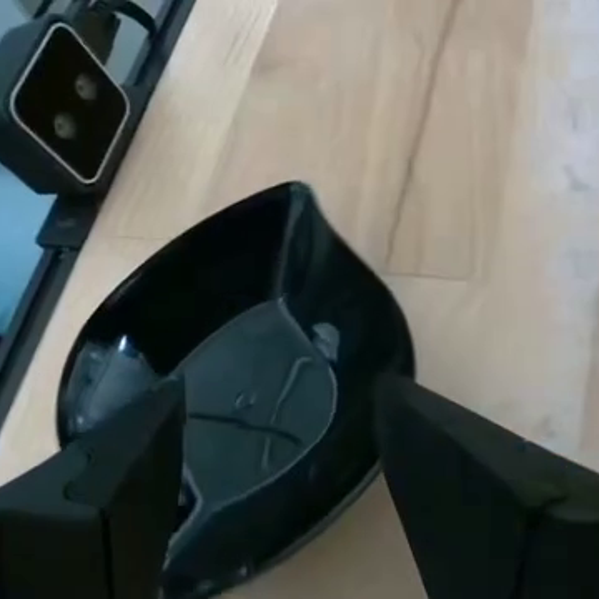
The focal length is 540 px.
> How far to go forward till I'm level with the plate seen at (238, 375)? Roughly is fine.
0.03 m
